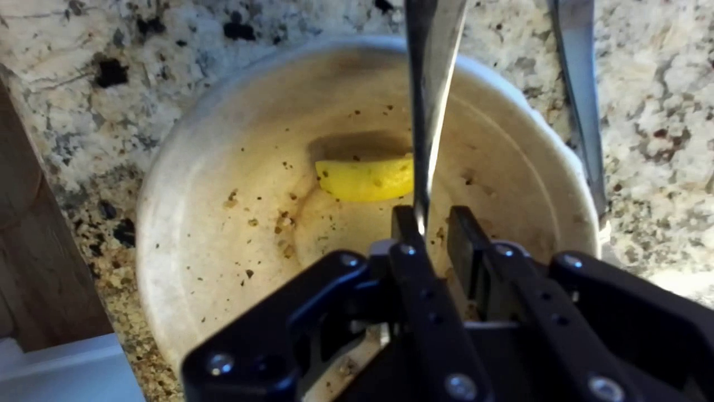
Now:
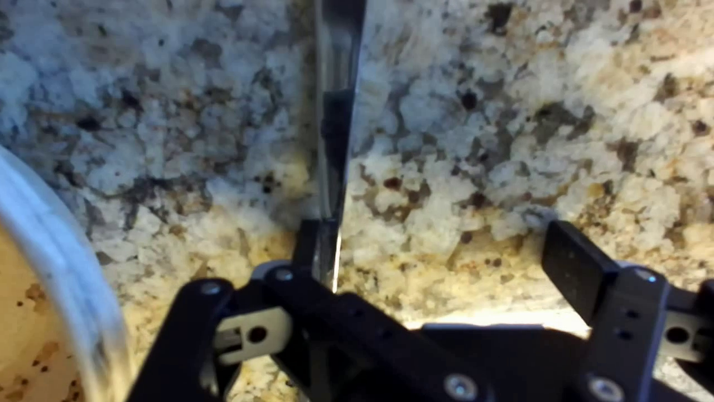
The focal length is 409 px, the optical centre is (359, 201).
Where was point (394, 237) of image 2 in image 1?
[662, 173]
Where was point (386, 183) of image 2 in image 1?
[655, 134]
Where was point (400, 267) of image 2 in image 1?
[668, 195]
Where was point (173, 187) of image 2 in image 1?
hidden
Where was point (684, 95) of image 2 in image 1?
out of view
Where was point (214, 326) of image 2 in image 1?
on the gripper
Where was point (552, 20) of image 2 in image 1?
out of view
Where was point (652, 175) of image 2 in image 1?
out of view
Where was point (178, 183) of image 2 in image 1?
hidden
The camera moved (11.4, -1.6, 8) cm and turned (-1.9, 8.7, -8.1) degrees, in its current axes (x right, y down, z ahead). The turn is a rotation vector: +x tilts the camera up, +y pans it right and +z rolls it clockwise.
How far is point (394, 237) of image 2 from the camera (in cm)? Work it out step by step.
Same point in image 1: (662, 173)
Lens distortion: small
Corrected for the turn = (662, 173) rotated by (1.9, -8.7, 8.1) degrees = (577, 198)
Disparity in x = 577 - 394 = 183 px
Pixels from centre = 577 - 359 = 218 px
Depth = (focal length * move right - pixels from centre * move ahead) / disparity = (409 * 11.4 - 218 * 8) / 183 = (4662.6 - 1744) / 183 = 2918.6 / 183 = 15.9 cm
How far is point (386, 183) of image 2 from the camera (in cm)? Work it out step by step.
Same point in image 1: (655, 134)
Lens distortion: small
Corrected for the turn = (655, 134) rotated by (1.9, -8.7, 8.1) degrees = (577, 161)
Disparity in x = 577 - 386 = 191 px
Pixels from centre = 577 - 359 = 218 px
Depth = (focal length * move right - pixels from centre * move ahead) / disparity = (409 * 11.4 - 218 * 8) / 191 = (4662.6 - 1744) / 191 = 2918.6 / 191 = 15.3 cm
